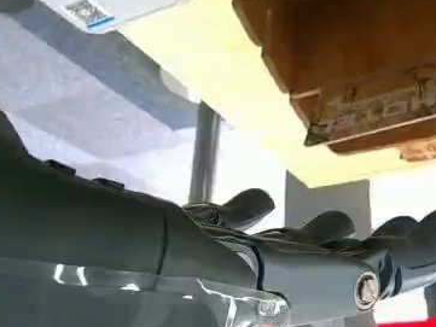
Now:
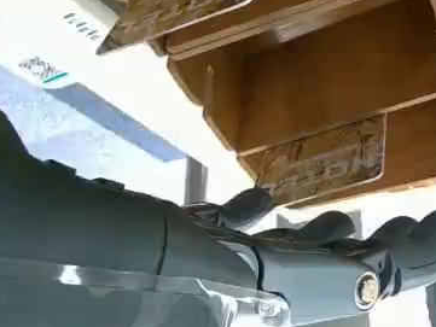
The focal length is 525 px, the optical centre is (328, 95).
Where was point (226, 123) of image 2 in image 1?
[283, 65]
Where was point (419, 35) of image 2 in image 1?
out of view
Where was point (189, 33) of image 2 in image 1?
out of view
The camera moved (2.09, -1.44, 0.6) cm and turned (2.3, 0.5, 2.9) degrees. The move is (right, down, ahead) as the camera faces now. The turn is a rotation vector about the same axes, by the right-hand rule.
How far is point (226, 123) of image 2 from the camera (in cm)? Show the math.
Same point in image 1: (283, 65)
Lens distortion: small
With the camera's turn undone = (283, 65) rotated by (-2.3, -0.5, -2.9) degrees = (278, 89)
Parallax in x = 278 - 226 = 52 px
Pixels from centre = 278 - 328 = -50 px
Depth = (focal length * move right - pixels from centre * move ahead) / parallax = (525 * 2.09 - (-50) * 0.6) / 52 = (1097.25 - (-30)) / 52 = 1127.25 / 52 = 21.7 cm
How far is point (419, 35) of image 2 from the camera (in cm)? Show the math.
Same point in image 1: out of view, so can't triangulate
Depth by eye ≈ 21.0 cm
